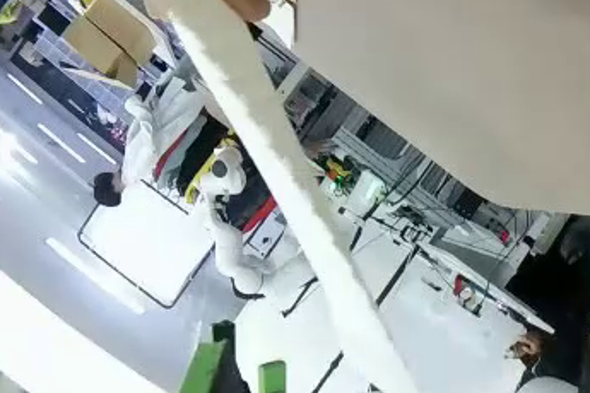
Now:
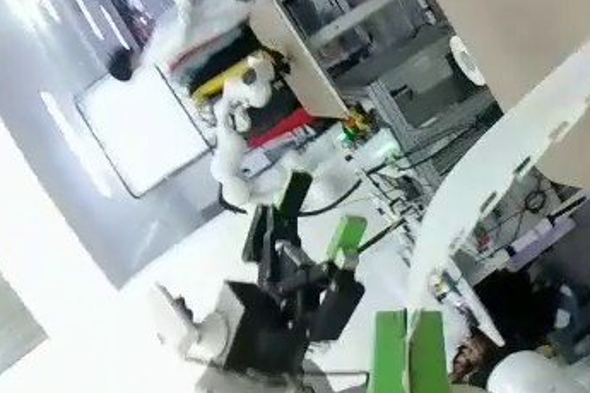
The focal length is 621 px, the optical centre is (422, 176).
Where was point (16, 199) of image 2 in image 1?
[56, 349]
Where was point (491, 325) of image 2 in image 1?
[535, 317]
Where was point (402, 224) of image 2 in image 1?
[418, 251]
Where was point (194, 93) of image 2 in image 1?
[185, 191]
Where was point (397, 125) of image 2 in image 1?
[375, 163]
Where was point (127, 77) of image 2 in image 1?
[117, 201]
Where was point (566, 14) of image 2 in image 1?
[424, 68]
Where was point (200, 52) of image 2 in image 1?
[175, 151]
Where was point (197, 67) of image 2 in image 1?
[178, 166]
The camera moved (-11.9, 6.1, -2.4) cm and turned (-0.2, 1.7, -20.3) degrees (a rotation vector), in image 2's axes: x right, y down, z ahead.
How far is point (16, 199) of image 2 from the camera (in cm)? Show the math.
Match in image 1: (56, 349)
Lens distortion: too large to triangulate
Estimated depth ≈ 377.4 cm
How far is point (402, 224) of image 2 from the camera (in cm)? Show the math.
Match in image 1: (418, 251)
Lens distortion: small
Corrected for the turn = (418, 251) rotated by (0.2, -1.7, 20.3) degrees = (375, 240)
Disparity in x = 375 - 402 = -27 px
Pixels from centre = 375 - 422 = -47 px
Depth = (focal length × move right - pixels from centre × move ahead) / disparity = (621 × (-11.9) - (-47) × (-2.4)) / (-27) = (-7389.9 - 112.8) / (-27) = -7502.7 / (-27) = 277.9 cm
